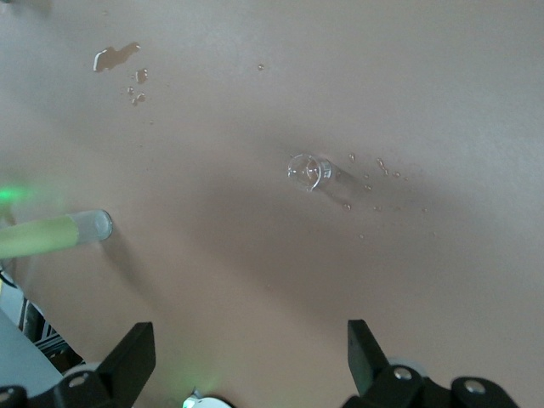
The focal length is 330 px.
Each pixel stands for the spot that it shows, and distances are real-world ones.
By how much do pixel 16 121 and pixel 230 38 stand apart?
2.378 ft

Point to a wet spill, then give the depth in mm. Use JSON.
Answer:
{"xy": [117, 57], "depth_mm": 690}

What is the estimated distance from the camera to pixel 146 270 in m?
0.730

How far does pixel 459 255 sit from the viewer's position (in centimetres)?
44.3

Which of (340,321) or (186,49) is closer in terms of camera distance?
(340,321)

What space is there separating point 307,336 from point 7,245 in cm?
55.3

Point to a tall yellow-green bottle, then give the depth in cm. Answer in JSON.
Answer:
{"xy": [50, 235], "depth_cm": 64.0}

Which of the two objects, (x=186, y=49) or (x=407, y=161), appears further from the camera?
(x=186, y=49)

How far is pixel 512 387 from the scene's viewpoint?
1.430 ft

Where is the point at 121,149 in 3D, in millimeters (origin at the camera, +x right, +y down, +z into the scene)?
(-333, -123, 718)

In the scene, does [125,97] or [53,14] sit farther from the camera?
[53,14]

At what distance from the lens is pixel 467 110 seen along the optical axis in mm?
417

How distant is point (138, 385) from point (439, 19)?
0.500 meters

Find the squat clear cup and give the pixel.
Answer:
(308, 170)

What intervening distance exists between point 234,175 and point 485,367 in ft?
1.566

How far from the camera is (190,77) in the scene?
0.609m

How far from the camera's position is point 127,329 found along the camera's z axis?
0.788 meters

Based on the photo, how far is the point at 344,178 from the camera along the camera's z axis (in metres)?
0.500

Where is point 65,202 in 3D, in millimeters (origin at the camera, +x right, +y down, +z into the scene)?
(-535, -7, 840)

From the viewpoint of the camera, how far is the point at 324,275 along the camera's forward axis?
1.761 ft
